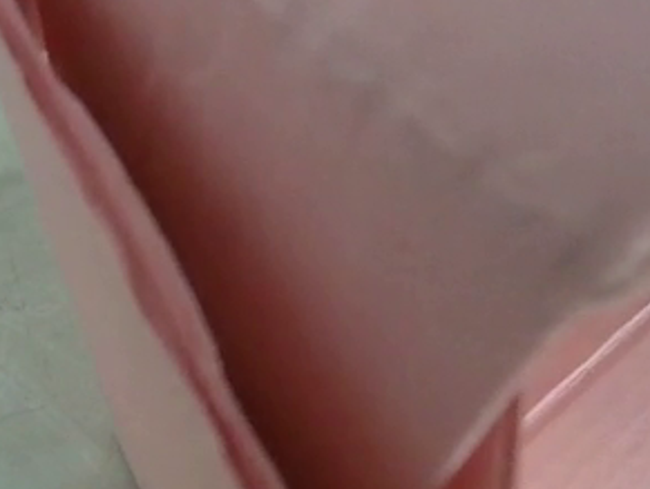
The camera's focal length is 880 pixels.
How much distance separates the camera from the point at (x=54, y=295), in inches? Just the number.
5.1
How far is the point at (x=128, y=476) from me, looking through this camera, in inches? Just the number.
5.0
Looking at this photo, what's the depth of the point at (x=613, y=356), in inches? Just the number.
6.3
Roughly how much farther back than the point at (x=36, y=400) is the point at (x=642, y=481), in inches? Just the number.
1.2
